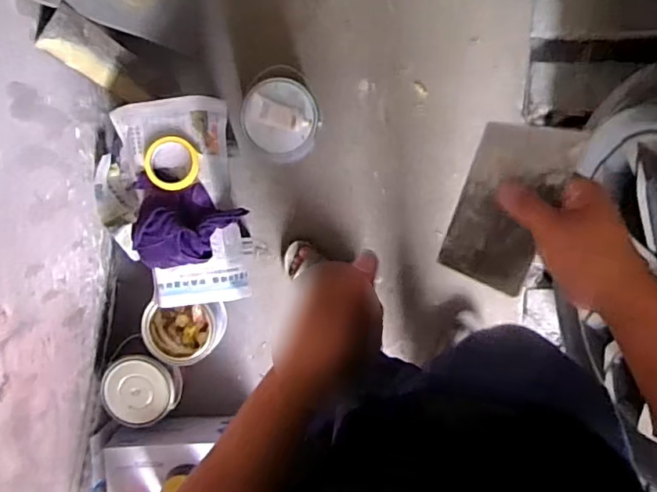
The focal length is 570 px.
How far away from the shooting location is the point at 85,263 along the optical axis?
1126 mm

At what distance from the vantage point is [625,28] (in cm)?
132.1

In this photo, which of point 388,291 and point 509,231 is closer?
point 509,231

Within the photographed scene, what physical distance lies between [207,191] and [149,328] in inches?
13.67

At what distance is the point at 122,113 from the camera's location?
102.6cm

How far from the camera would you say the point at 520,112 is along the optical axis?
1.306m

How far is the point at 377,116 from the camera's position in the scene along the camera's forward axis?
131.8cm

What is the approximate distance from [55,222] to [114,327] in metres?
0.338

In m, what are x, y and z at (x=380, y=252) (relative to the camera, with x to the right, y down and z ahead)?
(0.116, 0.014, 1.315)

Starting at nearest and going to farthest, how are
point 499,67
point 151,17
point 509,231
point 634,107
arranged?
point 509,231, point 634,107, point 151,17, point 499,67

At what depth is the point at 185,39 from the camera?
1186 mm

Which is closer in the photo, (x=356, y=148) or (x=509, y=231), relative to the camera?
(x=509, y=231)

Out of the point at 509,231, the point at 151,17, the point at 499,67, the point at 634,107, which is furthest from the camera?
the point at 499,67

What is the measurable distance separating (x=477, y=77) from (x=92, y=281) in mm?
956

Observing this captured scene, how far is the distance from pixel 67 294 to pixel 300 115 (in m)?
0.567

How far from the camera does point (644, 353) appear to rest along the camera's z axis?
402 millimetres

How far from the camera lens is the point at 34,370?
0.901 meters

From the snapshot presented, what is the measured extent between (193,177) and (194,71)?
312 millimetres

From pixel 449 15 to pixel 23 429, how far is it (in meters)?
1.179

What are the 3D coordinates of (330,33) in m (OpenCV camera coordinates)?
(0.003, -0.476, 1.273)

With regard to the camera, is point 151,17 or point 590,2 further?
point 590,2

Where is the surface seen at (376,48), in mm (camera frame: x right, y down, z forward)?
(104, -441, 1284)

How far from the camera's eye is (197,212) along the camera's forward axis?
40.48 inches
